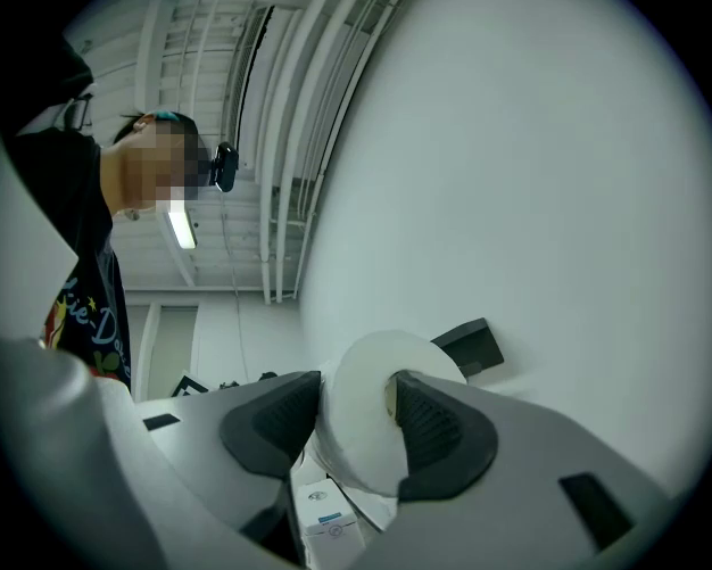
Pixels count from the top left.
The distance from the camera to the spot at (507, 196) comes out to 0.25 meters.
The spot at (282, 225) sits 1.56 meters from the camera.
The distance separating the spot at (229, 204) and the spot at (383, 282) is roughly 1.94 meters.
